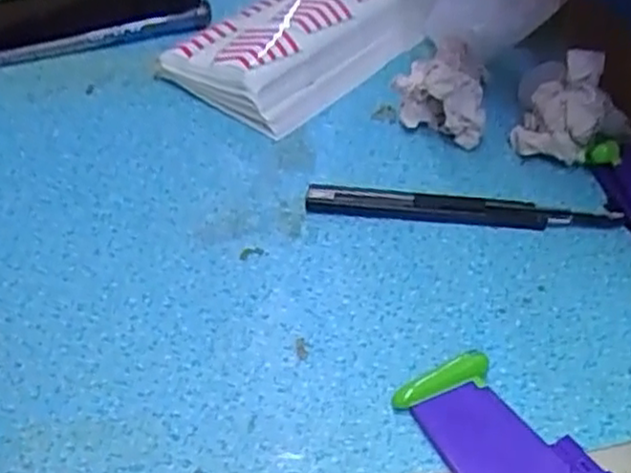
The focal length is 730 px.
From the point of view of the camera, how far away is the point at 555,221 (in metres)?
0.372

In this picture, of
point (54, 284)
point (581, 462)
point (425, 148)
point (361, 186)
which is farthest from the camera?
point (425, 148)

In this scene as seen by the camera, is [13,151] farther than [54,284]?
Yes

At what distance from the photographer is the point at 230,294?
34.1 cm

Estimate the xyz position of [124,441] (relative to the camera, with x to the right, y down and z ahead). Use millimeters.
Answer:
(-75, 81, 286)

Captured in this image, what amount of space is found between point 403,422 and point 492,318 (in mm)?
71

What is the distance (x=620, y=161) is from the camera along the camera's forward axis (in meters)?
0.383

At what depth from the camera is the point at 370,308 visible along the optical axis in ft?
1.095

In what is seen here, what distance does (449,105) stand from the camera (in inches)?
15.62

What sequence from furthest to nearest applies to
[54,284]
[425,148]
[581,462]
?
[425,148] > [54,284] > [581,462]

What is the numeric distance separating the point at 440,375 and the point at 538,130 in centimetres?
17.8

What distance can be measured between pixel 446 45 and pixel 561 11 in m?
0.069

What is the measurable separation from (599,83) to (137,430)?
293 millimetres

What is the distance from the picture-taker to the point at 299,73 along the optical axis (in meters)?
0.441

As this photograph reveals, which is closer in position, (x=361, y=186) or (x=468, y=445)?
(x=468, y=445)

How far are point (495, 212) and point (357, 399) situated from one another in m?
0.135

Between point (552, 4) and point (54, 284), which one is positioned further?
point (552, 4)

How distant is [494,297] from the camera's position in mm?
336

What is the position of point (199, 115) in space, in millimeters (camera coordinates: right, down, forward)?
(-68, -71, 445)

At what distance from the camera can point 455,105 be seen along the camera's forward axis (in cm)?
39.9

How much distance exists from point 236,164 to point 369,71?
0.125 meters

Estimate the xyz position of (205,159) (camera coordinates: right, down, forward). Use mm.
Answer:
(-60, -42, 411)

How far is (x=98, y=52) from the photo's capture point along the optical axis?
0.504 m
